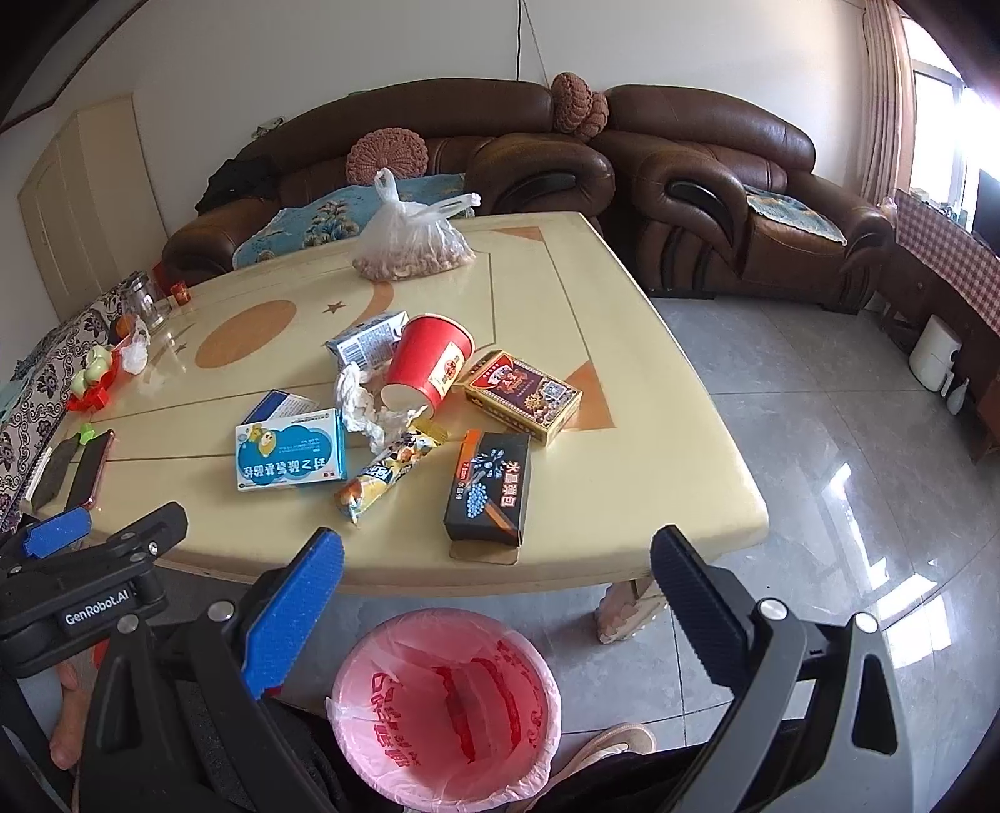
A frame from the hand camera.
<question>Does the black box at pixel (487, 501) measure narrower than 2 centimetres? True or false?</question>
<answer>False</answer>
<question>On screen, is the black box at pixel (487, 501) positioned down or up compared with the red cup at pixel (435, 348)?</question>
<answer>Down</answer>
<question>Is the red cup narrower than a width of 10 centimetres? True or false?</question>
<answer>True</answer>
